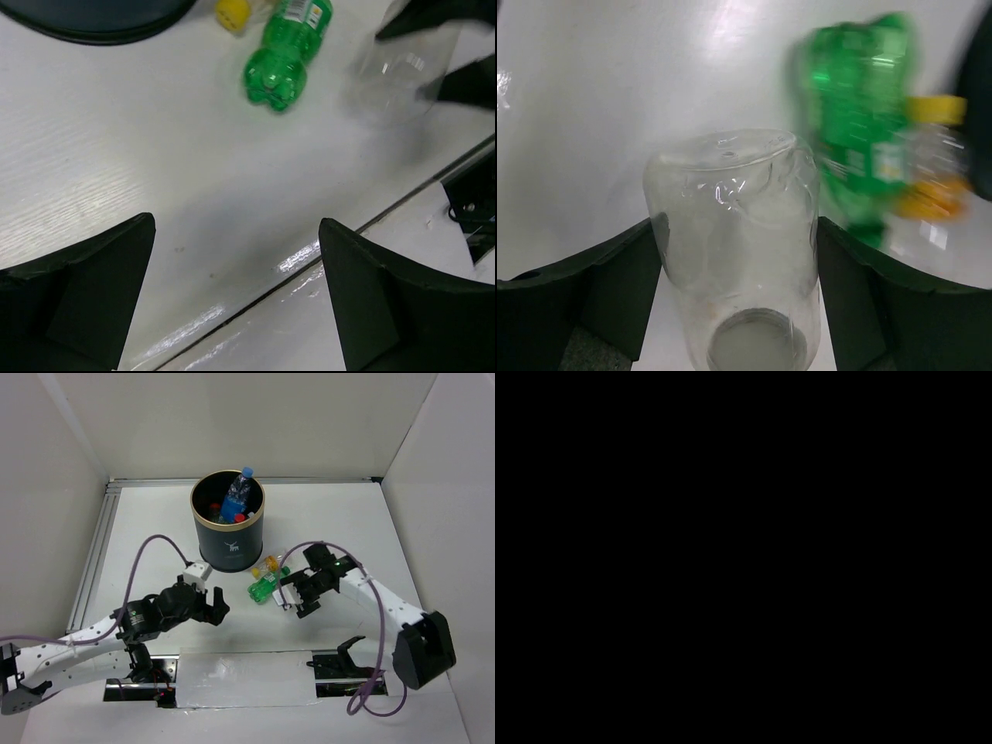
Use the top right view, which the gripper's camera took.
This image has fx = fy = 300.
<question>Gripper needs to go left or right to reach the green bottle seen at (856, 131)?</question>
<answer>right</answer>
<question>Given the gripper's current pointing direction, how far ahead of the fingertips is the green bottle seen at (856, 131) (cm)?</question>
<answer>5.7 cm</answer>
